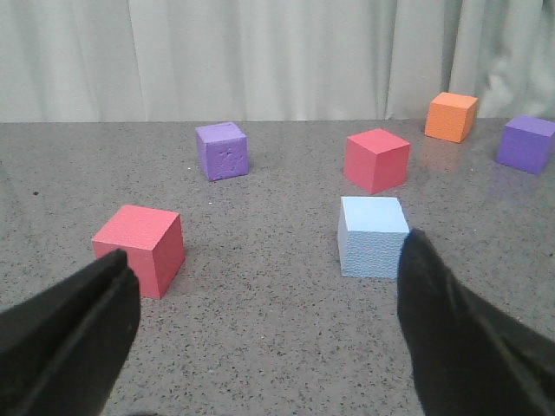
| point (398,131) distance from lens | 74.9 centimeters |
| greater camera distance (point (169,390), point (167,187)) | point (167,187) |
| point (167,187) to point (336,120) dist | 35.5 centimeters |
| farther target (point (491,297), point (336,120)) | point (336,120) |
